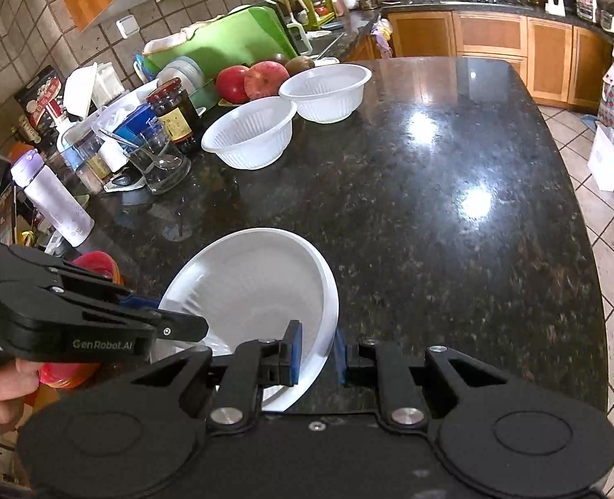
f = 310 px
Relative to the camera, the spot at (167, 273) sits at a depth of twelve inches.
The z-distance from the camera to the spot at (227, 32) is twenty-two inches.
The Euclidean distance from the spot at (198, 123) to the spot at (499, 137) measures eighteen inches.
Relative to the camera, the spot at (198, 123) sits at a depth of eighteen inches.
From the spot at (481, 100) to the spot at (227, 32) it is twenty-one inches.
